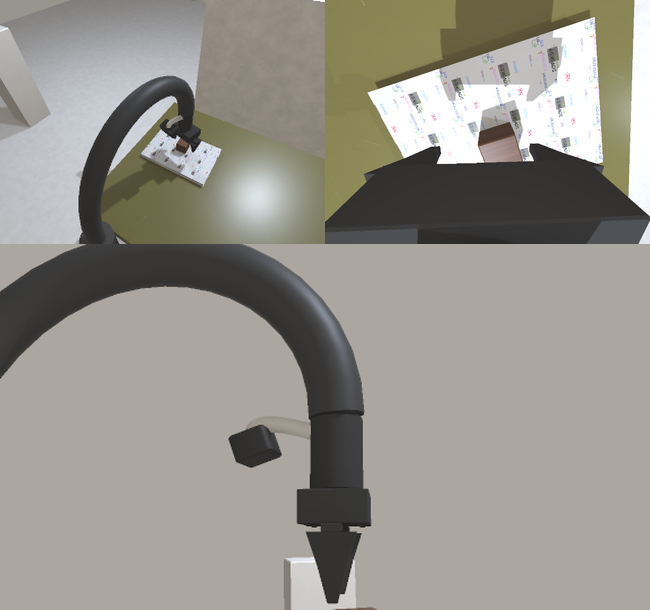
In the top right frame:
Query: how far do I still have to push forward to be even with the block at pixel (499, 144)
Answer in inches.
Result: 0.5 inches
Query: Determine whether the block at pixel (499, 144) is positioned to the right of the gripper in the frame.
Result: yes
